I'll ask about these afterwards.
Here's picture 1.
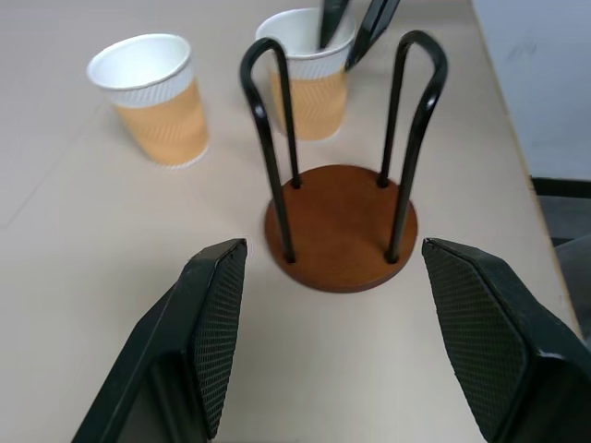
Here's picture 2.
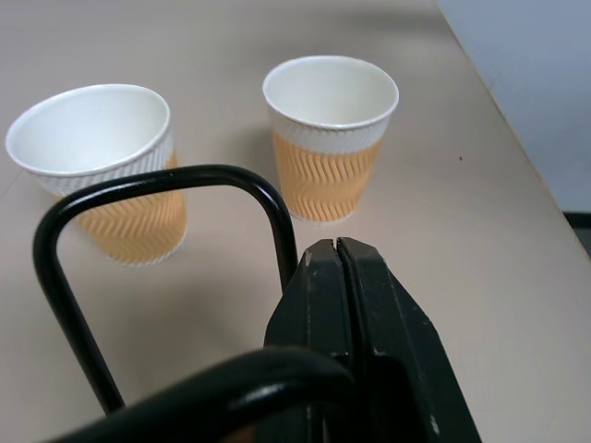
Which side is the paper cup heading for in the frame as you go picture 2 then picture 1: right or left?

Left.

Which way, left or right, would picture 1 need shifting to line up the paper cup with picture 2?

Right.

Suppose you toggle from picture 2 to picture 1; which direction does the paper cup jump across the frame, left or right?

Left.

